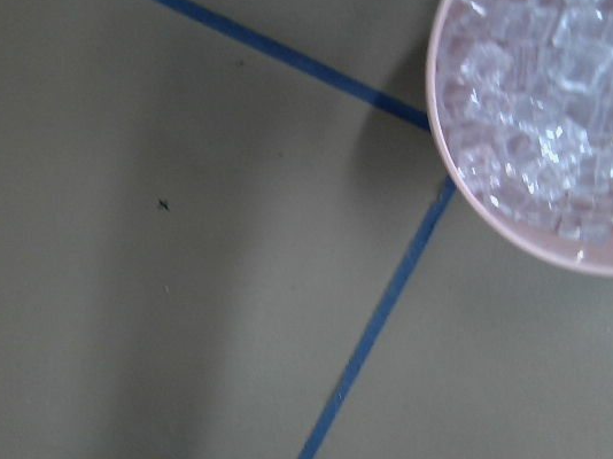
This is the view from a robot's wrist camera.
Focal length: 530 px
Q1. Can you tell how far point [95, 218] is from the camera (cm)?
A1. 35.7 centimeters.

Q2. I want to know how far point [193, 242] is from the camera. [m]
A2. Estimated at 0.360 meters.

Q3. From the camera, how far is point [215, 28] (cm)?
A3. That's 33.9 centimeters.

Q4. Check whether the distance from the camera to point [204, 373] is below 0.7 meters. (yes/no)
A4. yes

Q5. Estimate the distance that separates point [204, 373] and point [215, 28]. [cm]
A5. Roughly 23.4 centimeters in a straight line.

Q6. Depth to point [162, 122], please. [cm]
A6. Maybe 34.7 centimeters.

